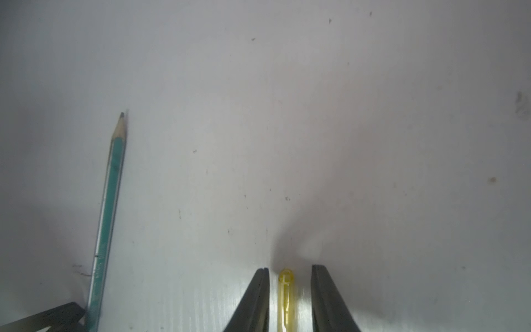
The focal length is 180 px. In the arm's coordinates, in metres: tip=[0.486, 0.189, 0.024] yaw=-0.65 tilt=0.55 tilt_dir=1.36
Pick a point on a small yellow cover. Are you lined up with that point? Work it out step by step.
Small yellow cover: pixel (286, 296)
Where the gripper would land: (283, 273)
Gap right in the image ≈ 0.001 m
Gap up in the image ≈ -0.012 m
Image right, in the arm's axes = (cos(yaw), sin(yaw)) = (cos(-0.65), sin(-0.65)) = (0.796, -0.605)
Image up, in the arm's axes = (-sin(yaw), cos(yaw)) = (0.605, 0.796)
Move = gap right × image right + gap up × image up = 0.001 × (0.796, -0.605) + (-0.012) × (0.605, 0.796) = (-0.006, -0.010) m
Target = tip + move = (0.486, 0.189) + (-0.006, -0.010) = (0.480, 0.179) m
Distance to move = √((-0.006)² + (-0.010)²) = 0.012 m
Lined up (within 0.02 m)? 0.012 < 0.02, so yes
